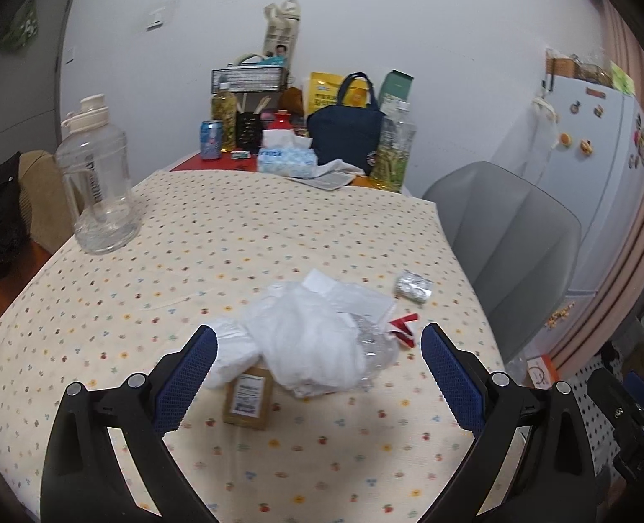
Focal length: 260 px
The spot at pixel (169, 151) is at a depth of 93.7 cm.
Seen from the camera, the spot at pixel (244, 166) lies at a depth of 63.6 cm.
The range from the camera to the spot at pixel (359, 389) is 20.9 cm.
Looking through the camera, the spot at pixel (503, 240) is about 55.4 cm away.
A straight line from the spot at pixel (503, 240) to the spot at pixel (359, 389) would be 58.4 cm long.
Comparing the spot at pixel (498, 375) with the spot at pixel (417, 449), the object at greater depth is the spot at pixel (417, 449).
